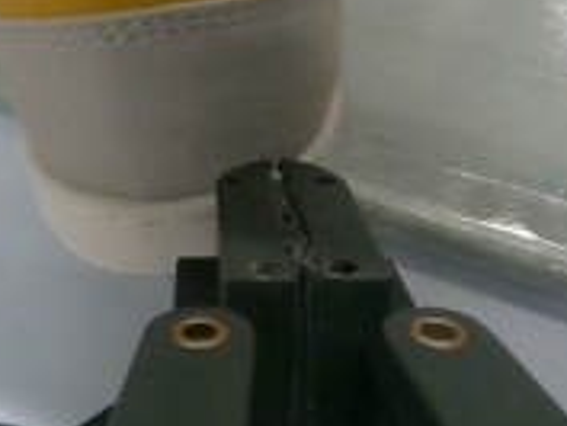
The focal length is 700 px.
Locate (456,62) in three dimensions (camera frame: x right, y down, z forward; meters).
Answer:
(0.043, -0.038, 0.178)

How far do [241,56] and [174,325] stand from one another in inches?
1.53

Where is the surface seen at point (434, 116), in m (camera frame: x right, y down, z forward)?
(0.035, -0.023, 0.168)

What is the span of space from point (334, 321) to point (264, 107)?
34mm

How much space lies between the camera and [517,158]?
160 mm

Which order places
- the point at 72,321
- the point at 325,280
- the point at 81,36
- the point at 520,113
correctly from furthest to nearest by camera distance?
the point at 520,113 > the point at 72,321 > the point at 81,36 > the point at 325,280

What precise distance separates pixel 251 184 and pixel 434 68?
0.097 m

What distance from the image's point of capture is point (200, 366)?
2.58 inches

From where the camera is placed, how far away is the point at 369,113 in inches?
6.65

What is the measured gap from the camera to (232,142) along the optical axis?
3.96 inches

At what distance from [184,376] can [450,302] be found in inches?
3.47

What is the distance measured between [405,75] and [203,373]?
12.7 cm

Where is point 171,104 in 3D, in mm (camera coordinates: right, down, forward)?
(-16, -15, 94)

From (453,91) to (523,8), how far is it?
37 millimetres

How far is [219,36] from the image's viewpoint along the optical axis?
0.090 metres

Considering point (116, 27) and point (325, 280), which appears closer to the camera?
point (325, 280)

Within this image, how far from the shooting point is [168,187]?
0.339ft

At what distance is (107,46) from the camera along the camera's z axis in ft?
0.323

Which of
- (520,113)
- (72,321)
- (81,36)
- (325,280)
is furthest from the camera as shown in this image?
(520,113)

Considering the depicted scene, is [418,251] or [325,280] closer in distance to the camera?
[325,280]

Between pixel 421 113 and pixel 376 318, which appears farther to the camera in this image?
pixel 421 113

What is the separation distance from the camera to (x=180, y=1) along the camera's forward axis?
9.4cm

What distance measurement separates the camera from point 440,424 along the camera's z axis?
0.060 metres
